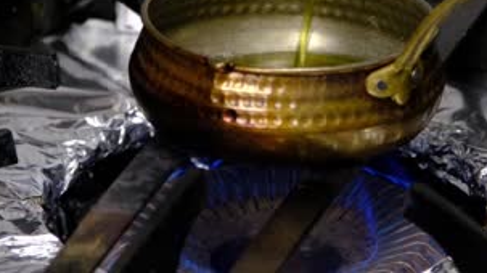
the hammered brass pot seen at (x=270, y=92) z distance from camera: 87.1cm
